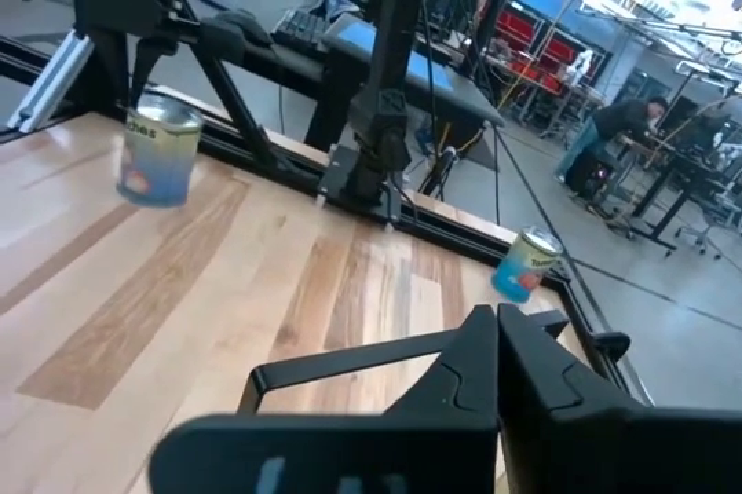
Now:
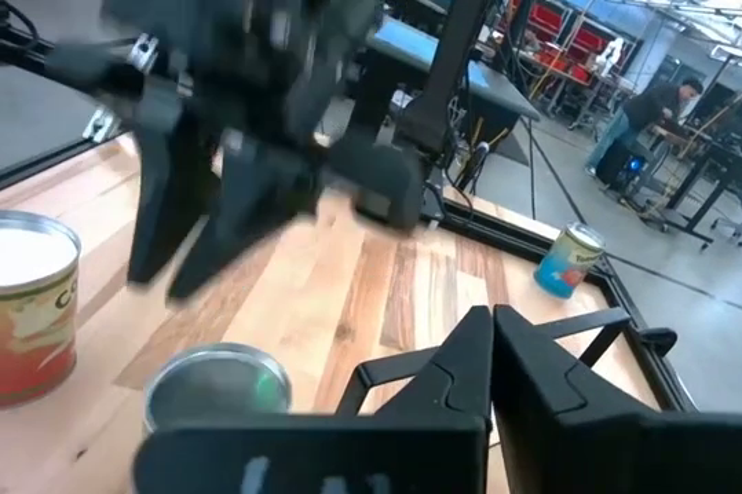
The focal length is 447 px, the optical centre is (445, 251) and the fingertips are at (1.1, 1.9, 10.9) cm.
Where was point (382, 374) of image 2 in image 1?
[282, 378]
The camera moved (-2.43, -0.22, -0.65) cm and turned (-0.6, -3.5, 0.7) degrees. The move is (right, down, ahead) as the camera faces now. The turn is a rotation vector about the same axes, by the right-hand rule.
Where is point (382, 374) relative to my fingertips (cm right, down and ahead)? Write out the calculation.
In image 1: (282, 378)
Lens distortion: small
Without the rotation = (282, 378) rotated by (0.6, 3.5, -0.7) degrees = (314, 372)
Disparity in x = 314 - 382 = -68 px
Pixels from centre = 314 - 445 = -131 px
Depth = (focal length * move right - pixels from centre * move ahead) / disparity = (447 * (-2.43) - (-131) * (-0.65)) / (-68) = (-1086.21 - 85.15) / (-68) = -1171.36 / (-68) = 17.2 cm
Right of the camera = (x - centre x) * depth / focal length = (382 - 445) * 17.2 / 447 = -2.4 cm
Down from the camera = (y - centre y) * depth / focal length = (374 - 251) * 17.2 / 447 = 4.7 cm
From the fingertips = (right, down, depth) - fingertips = (-2.4, 4.7, 17.2) - (1.1, 1.9, 10.9) = (-3.5, 2.8, 6.3) cm
Would the fingertips close on that exact spot? no
